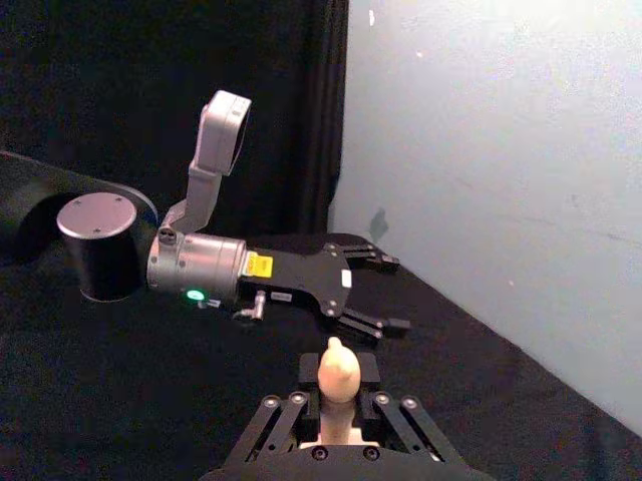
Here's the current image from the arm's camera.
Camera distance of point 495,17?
52.1 cm

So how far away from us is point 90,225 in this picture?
30.3 cm

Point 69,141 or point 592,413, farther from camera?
Point 69,141

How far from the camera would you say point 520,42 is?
49.1 cm

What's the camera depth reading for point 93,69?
71.6 cm

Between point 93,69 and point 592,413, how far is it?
90.7 cm

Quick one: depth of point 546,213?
47.4 cm

